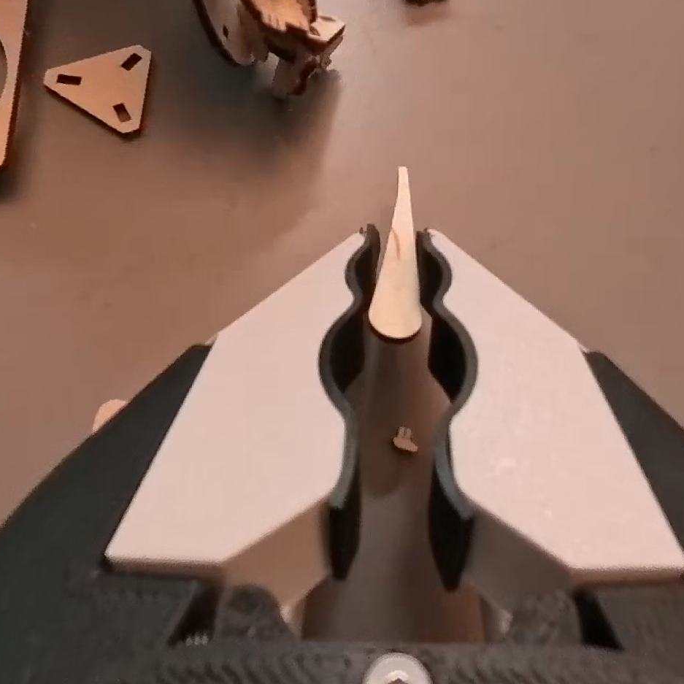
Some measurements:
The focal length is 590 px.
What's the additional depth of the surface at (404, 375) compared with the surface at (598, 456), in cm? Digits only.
8.6
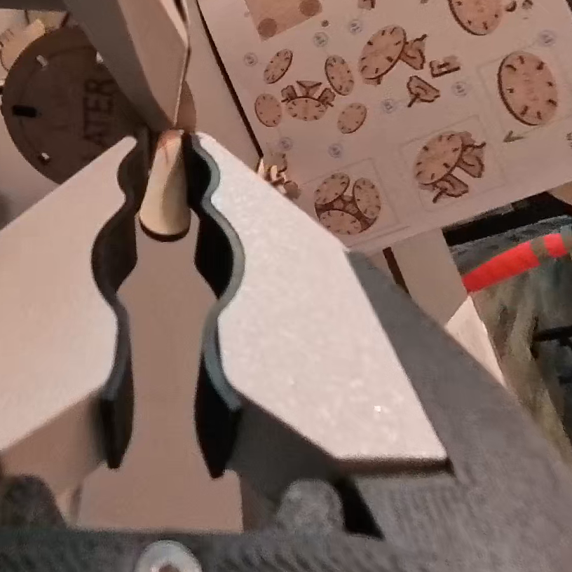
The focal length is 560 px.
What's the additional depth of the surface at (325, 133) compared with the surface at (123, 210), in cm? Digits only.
22.5
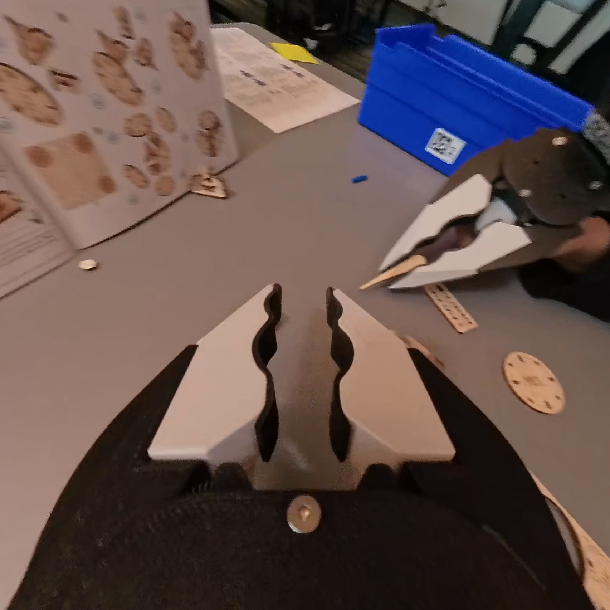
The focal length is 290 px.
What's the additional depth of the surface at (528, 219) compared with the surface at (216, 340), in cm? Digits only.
11.4
